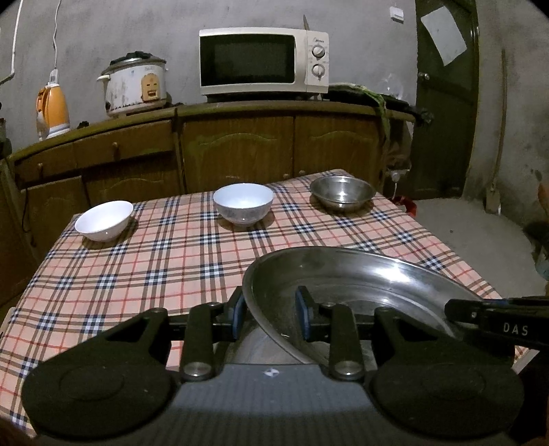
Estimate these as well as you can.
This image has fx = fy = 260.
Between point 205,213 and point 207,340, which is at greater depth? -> point 205,213
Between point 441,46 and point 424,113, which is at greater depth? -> point 441,46
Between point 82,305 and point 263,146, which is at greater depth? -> point 263,146
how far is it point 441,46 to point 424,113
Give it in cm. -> 106.8cm
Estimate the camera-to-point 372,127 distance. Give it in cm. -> 86.9cm
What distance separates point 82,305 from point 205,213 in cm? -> 36.3cm
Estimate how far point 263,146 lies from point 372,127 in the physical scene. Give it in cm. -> 43.2cm
